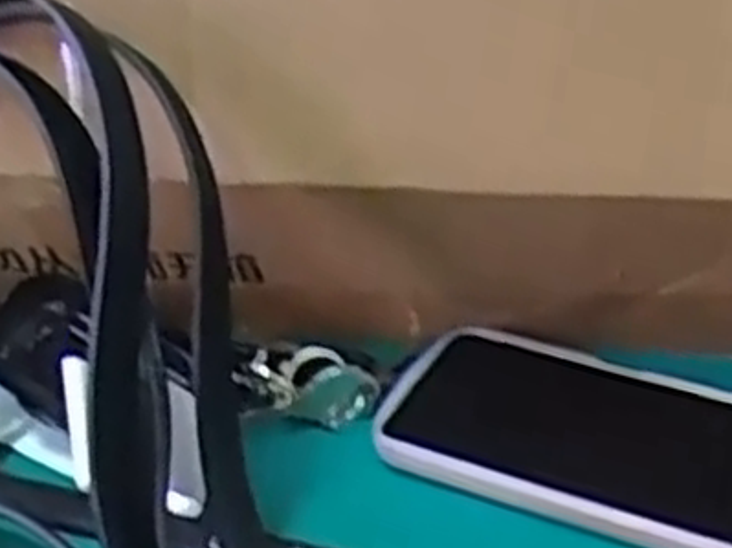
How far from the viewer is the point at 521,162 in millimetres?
805

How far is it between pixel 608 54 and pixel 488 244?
252mm

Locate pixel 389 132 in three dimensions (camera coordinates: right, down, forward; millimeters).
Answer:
(16, -90, 822)

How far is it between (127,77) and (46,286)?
140mm

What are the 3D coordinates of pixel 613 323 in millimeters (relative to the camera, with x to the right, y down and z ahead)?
(103, 21, 527)

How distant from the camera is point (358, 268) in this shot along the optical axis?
0.536 metres

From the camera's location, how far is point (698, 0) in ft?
2.117

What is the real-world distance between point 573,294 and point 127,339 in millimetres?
178

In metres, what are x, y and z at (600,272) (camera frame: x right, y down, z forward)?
(0.093, -0.001, 0.501)

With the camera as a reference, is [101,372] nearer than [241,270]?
Yes

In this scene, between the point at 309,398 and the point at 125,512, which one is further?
the point at 309,398

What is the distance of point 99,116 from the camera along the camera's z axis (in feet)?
1.510

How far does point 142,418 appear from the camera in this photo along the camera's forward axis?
0.450 metres

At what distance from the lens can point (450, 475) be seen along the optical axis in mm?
489

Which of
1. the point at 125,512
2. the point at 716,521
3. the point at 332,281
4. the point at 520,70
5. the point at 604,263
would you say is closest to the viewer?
the point at 125,512

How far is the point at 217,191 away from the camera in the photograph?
490 millimetres

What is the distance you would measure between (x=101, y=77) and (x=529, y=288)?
0.607 ft

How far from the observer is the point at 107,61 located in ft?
1.544

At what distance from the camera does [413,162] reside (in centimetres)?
84.0

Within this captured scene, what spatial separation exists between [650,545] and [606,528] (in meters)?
0.017

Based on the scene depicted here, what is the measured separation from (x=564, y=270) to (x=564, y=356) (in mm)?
52

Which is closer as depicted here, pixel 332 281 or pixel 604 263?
pixel 604 263

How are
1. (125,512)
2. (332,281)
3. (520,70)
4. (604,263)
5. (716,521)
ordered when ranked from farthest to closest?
(520,70) > (716,521) > (332,281) > (604,263) > (125,512)
